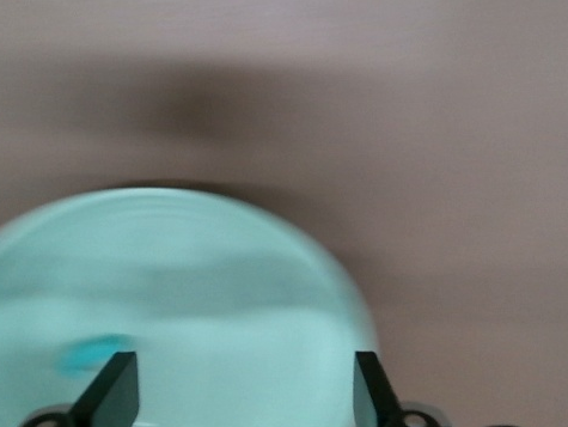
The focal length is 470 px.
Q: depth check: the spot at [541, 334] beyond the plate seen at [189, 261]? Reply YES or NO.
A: YES
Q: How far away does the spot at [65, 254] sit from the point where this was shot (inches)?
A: roughly 8 in
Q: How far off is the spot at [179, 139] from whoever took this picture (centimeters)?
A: roughly 21 cm
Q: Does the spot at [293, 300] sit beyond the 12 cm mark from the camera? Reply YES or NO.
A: YES
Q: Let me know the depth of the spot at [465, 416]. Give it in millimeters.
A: roughly 284 mm
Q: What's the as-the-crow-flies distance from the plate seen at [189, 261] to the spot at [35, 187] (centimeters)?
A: roughly 8 cm
